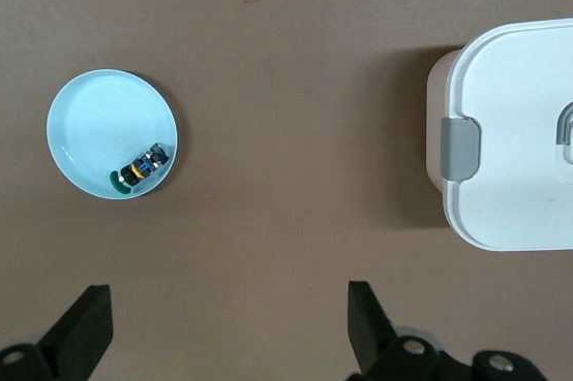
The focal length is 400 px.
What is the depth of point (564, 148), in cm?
39.8
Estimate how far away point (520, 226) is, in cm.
41.5
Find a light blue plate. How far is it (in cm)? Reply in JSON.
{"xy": [108, 115], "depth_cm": 56.5}
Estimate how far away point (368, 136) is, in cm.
55.5
